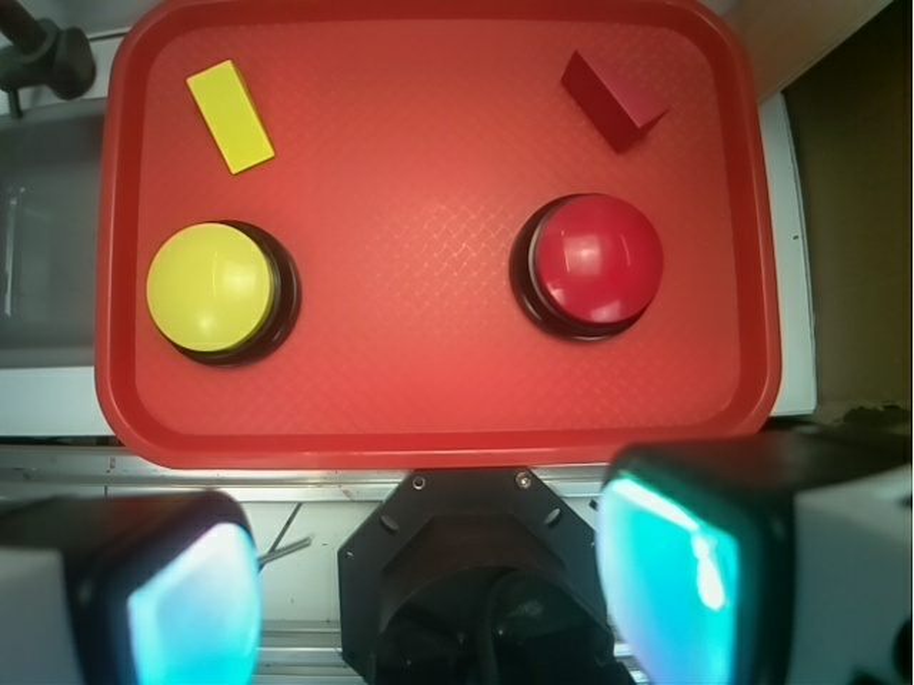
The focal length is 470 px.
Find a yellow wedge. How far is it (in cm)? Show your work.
Pixel: (229, 114)
Edge pixels: (209, 69), (253, 166)
Size in the image = √((253 - 209)² + (166 - 69)²) = 107 px
True size ≈ 6.8 cm
Distance = focal length × true size / size in the image = 470 × 6.8 / 107 = 29.9 cm
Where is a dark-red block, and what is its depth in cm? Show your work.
Pixel: (610, 102)
Edge pixels: (571, 58), (645, 132)
Size in the image = √((645 - 571)² + (132 - 58)²) = 105 px
True size ≈ 6.4 cm
Distance = focal length × true size / size in the image = 470 × 6.4 / 105 = 28.6 cm
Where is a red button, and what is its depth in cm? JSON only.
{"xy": [589, 267], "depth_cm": 25.4}
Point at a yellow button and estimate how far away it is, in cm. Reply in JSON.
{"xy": [219, 288], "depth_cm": 25.2}
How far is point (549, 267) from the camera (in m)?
0.258
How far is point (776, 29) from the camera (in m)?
0.256
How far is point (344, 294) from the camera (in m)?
0.287
